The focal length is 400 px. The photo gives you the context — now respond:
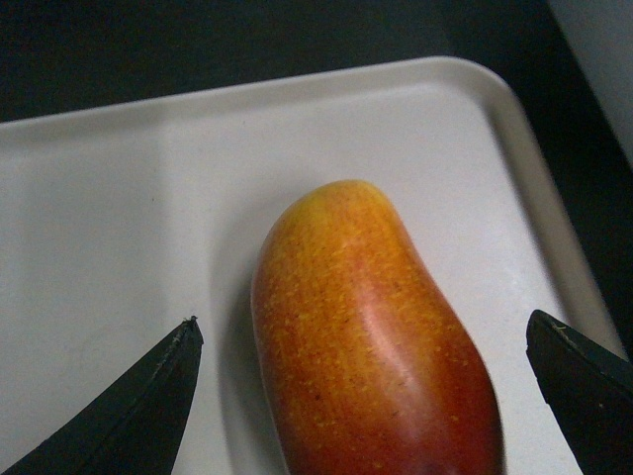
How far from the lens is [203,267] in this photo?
158 millimetres

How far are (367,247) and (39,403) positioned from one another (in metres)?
0.13

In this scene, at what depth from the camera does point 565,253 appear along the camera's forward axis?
0.518 feet

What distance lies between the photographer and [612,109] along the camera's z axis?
0.16m

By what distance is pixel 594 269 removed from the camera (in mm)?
160

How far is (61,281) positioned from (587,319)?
204 millimetres

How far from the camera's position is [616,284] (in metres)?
0.16

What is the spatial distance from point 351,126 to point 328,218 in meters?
0.08

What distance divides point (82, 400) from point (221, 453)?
0.06 meters

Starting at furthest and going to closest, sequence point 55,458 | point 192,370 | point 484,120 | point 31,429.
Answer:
point 484,120 > point 31,429 > point 192,370 > point 55,458

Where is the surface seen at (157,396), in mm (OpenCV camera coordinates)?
(-33, 29, 78)

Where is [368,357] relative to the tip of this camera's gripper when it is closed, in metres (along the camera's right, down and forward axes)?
(0.001, 0.003, -0.008)

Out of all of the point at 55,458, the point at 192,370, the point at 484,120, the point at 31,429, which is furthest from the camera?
the point at 484,120

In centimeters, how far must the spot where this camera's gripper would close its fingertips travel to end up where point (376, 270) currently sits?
1.8

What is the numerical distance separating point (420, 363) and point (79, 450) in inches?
2.71

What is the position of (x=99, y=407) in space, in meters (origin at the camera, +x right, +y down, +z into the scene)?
(-0.040, 0.029, 0.071)

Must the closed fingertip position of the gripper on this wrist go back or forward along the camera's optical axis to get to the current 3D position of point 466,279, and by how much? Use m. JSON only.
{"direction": "forward", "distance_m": 0.055}

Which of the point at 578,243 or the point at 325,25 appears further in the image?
the point at 325,25

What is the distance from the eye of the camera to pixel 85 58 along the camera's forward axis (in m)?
0.19

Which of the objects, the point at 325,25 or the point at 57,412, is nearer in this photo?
the point at 57,412

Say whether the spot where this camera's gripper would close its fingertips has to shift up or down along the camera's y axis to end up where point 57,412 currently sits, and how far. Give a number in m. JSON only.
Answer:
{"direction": "down", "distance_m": 0.037}

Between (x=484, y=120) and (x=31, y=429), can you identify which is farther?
(x=484, y=120)

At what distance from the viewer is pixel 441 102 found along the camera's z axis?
0.594 ft

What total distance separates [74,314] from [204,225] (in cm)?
5.9

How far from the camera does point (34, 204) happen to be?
16.5 cm

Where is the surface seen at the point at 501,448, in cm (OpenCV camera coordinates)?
(4.5, 5.1, 10.0)

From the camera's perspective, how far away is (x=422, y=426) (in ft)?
0.29
